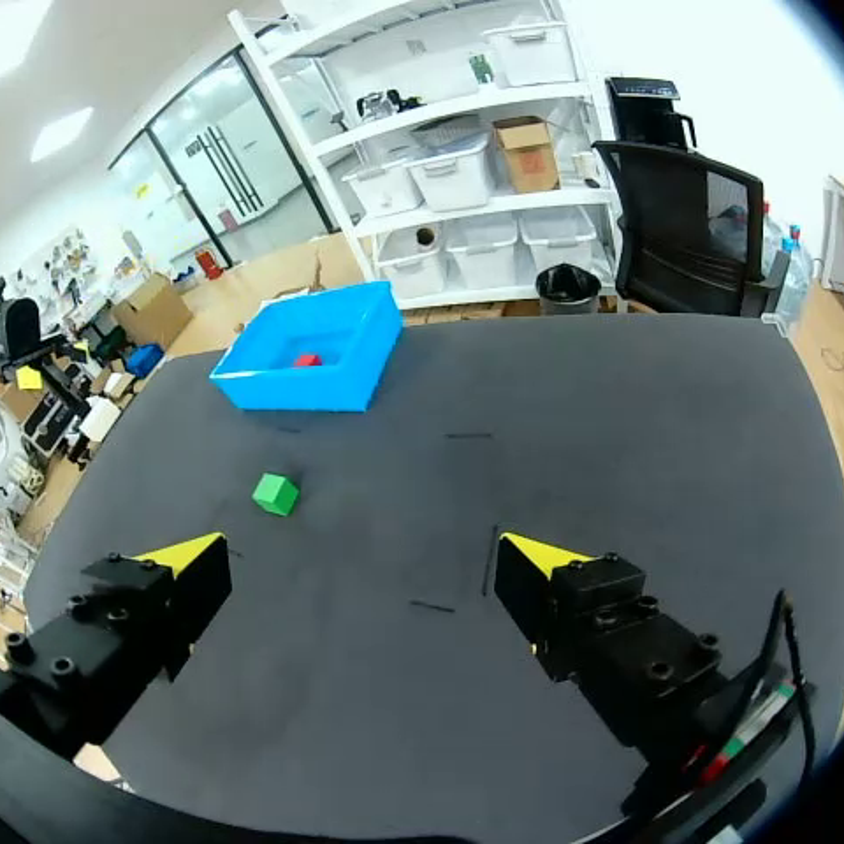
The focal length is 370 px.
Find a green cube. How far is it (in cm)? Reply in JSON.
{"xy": [275, 493], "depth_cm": 34.7}
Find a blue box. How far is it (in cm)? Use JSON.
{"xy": [345, 382], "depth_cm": 38.4}
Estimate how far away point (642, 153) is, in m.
0.53
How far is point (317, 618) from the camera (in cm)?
27.3
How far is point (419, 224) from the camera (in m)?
1.34
